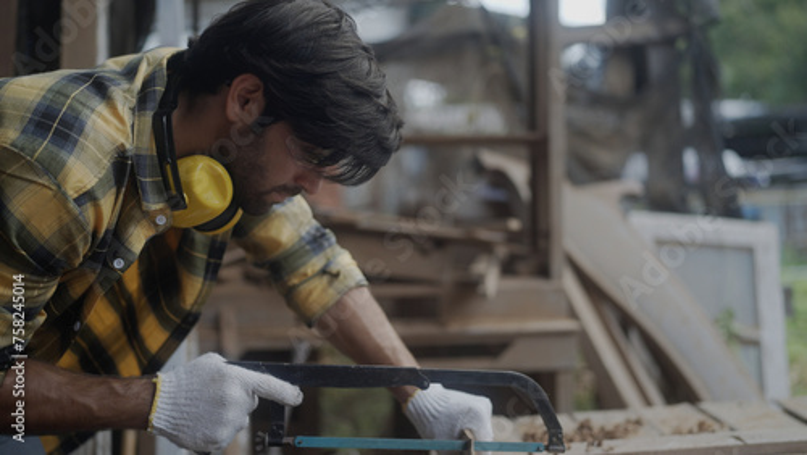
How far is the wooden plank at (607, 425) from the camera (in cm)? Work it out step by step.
Opposite edges: (565, 430), (655, 425)
Physical span ≈ 26.7 cm
Span in pixels = √((655 − 565)² + (430 − 425)²) = 90 px
Focal length ≈ 730 px
Distance = focal length × physical span / span in pixels = 730 × 26.7 / 90 = 216.6 cm
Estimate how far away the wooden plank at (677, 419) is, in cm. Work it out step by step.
Opposite edges: (639, 411), (726, 429)
Physical span ≈ 26.9 cm
Span in pixels = √((726 − 639)² + (429 − 411)²) = 89 px
Distance = focal length × physical span / span in pixels = 730 × 26.9 / 89 = 220.6 cm
